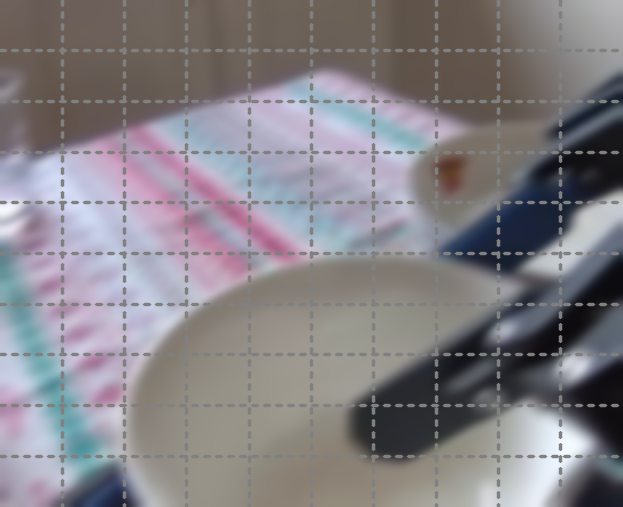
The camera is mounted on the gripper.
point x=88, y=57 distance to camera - 1.015 metres
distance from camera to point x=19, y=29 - 0.932 metres
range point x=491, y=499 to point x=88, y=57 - 1.012 metres
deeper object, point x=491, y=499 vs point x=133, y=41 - Point x=133, y=41
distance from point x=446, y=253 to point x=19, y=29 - 0.944 metres
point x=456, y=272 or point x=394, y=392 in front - Point x=394, y=392
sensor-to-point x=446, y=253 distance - 0.189 metres
